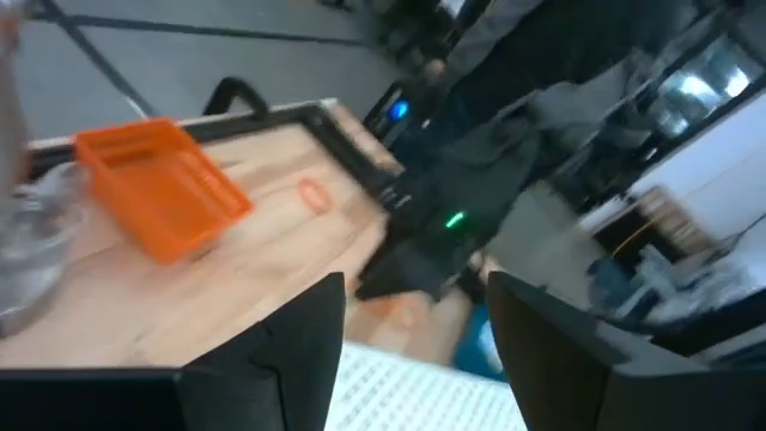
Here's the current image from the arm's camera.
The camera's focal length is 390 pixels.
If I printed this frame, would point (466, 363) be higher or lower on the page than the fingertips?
Lower.

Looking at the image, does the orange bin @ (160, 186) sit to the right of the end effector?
No.

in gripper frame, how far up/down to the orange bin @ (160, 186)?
6.2 cm down.

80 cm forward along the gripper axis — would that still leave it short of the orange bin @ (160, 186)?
No.

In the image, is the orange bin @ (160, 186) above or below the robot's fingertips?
Above.

